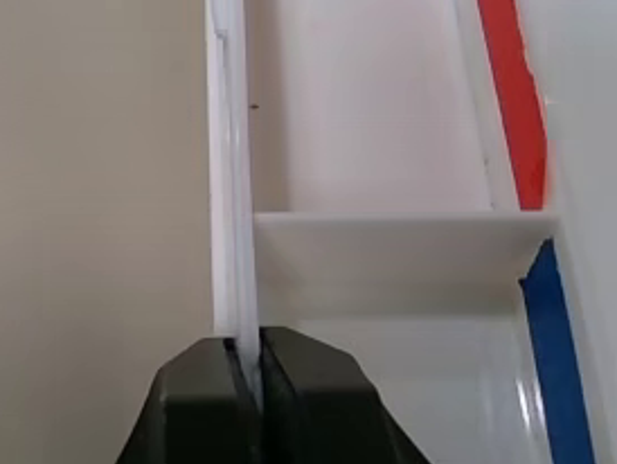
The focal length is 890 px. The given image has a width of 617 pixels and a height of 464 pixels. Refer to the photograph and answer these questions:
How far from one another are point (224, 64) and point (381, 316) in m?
0.044

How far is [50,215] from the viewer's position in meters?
0.128

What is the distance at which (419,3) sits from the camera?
0.143 metres

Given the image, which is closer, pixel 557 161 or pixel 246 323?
pixel 246 323

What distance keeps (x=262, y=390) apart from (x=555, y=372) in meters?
0.046

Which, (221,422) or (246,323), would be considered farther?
(246,323)

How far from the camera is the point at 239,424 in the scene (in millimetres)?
71

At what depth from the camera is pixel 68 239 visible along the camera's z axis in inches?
4.95

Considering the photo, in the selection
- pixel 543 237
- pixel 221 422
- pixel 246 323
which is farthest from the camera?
pixel 543 237

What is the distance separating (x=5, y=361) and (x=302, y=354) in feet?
0.168

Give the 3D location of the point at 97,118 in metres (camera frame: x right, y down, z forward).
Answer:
(-0.032, -0.017, 0.135)

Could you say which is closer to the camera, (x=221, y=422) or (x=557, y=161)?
(x=221, y=422)

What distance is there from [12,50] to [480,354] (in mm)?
86

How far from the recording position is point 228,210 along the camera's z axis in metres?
0.112

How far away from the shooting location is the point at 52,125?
13.4 centimetres

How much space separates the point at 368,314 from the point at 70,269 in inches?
1.66

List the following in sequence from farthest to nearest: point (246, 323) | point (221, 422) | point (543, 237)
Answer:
point (543, 237) → point (246, 323) → point (221, 422)

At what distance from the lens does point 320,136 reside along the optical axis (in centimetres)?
13.2

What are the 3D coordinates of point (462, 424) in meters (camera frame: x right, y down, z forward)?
(0.018, 0.023, 0.109)

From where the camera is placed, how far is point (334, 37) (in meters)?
0.140

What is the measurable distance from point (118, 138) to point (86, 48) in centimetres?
1.8

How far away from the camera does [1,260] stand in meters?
0.124

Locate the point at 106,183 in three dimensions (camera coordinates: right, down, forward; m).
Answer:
(-0.030, -0.007, 0.130)
